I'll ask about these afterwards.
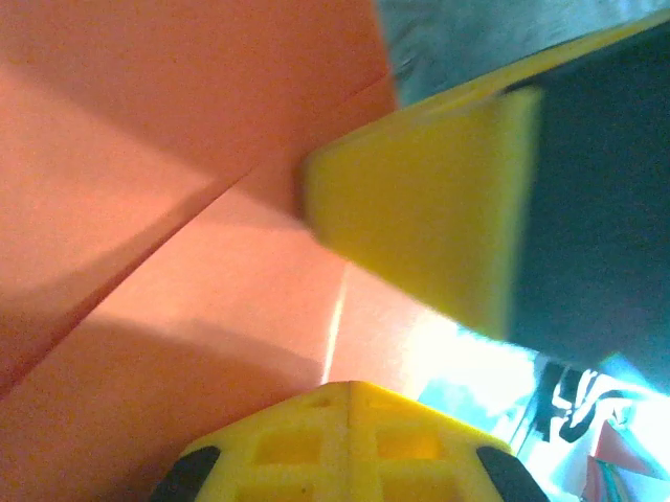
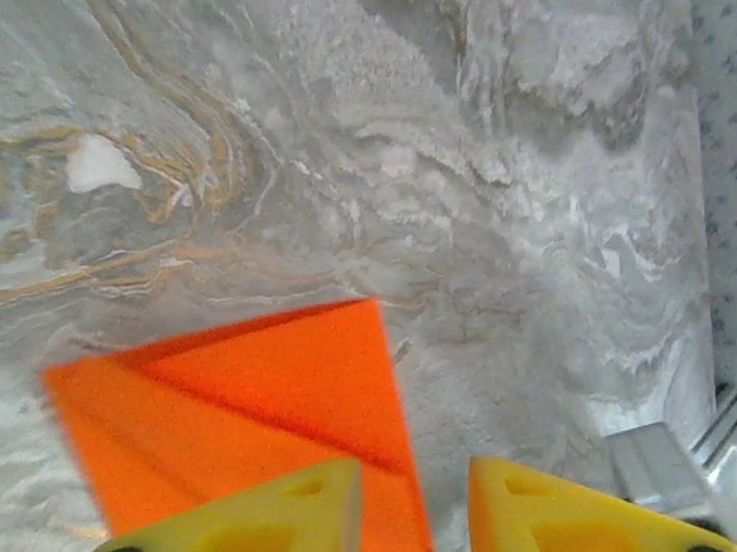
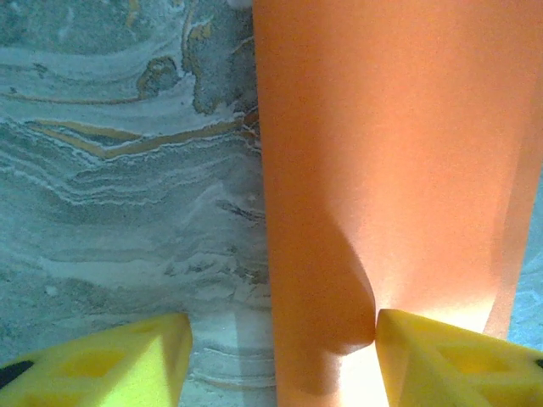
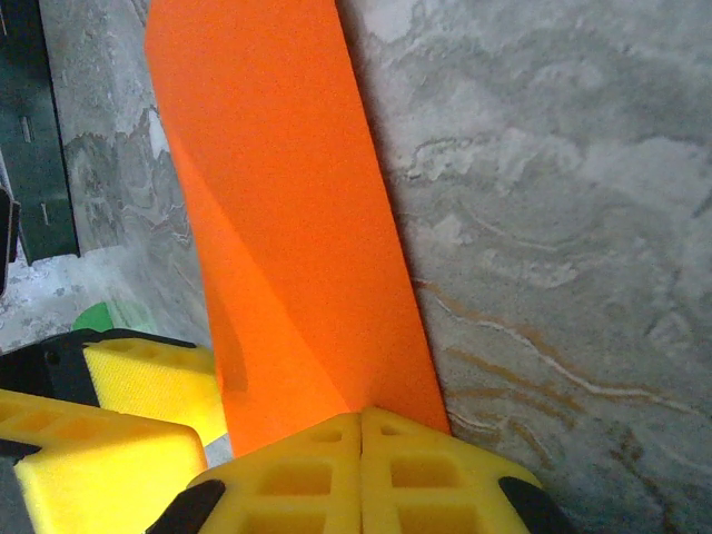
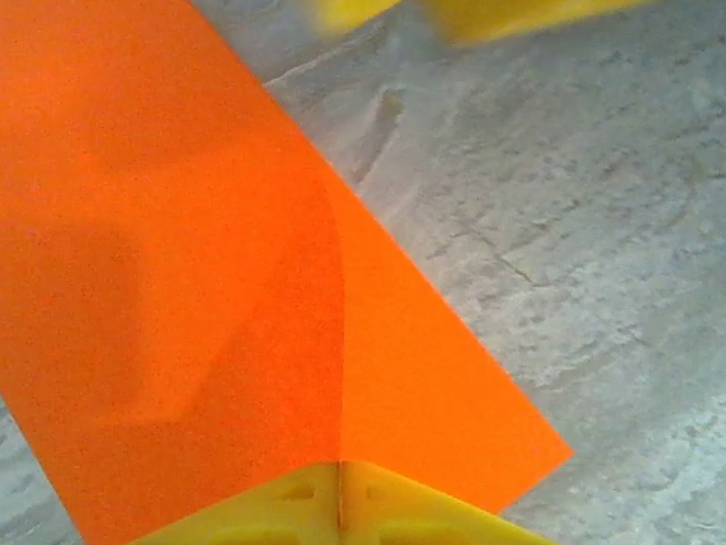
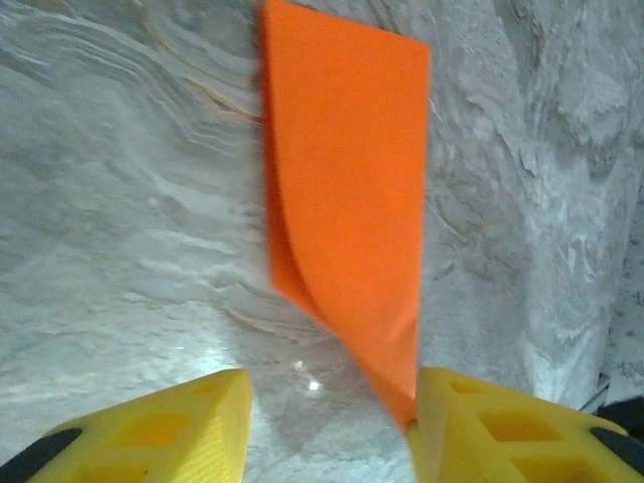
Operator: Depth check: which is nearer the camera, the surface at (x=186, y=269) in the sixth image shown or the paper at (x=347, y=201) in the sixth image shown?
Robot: The surface at (x=186, y=269) in the sixth image shown.
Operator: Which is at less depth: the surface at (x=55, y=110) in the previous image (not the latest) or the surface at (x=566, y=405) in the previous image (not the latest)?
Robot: The surface at (x=566, y=405) in the previous image (not the latest).
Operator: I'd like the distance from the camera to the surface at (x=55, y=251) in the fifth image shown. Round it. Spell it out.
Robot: Six inches.
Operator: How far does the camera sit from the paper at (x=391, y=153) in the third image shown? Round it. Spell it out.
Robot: Three inches.
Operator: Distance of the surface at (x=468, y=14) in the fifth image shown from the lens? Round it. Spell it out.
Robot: Four inches.
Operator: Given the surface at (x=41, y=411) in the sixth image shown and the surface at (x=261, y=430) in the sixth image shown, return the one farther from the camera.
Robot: The surface at (x=261, y=430) in the sixth image shown.
